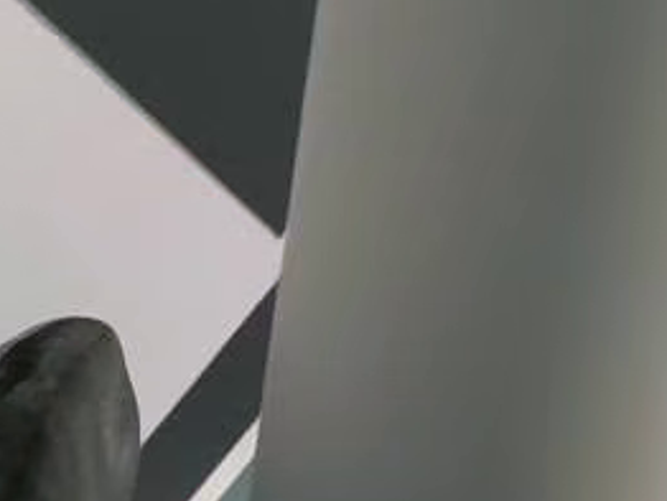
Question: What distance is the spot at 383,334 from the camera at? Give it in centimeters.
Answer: About 6.3 centimeters.

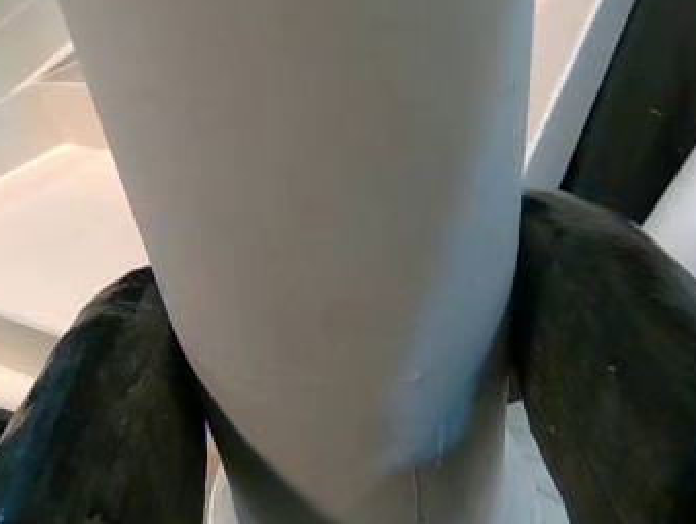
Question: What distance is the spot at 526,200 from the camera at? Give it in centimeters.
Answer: About 8.7 centimeters.

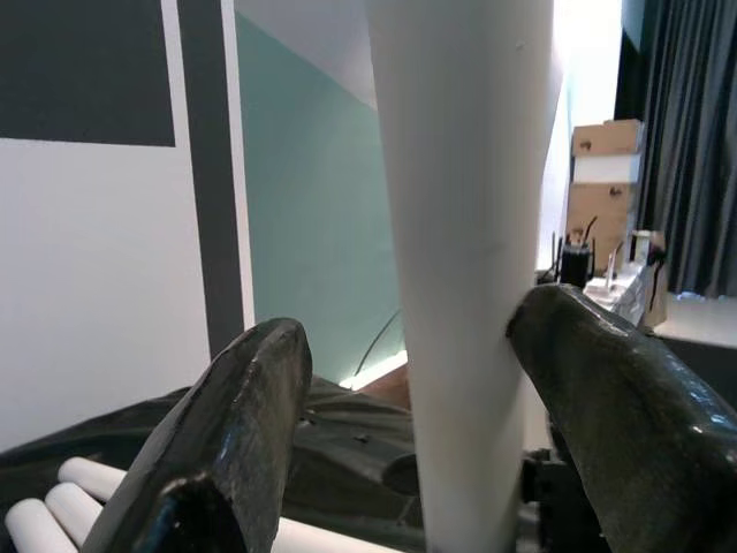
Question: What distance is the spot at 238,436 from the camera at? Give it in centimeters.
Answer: About 6.1 centimeters.

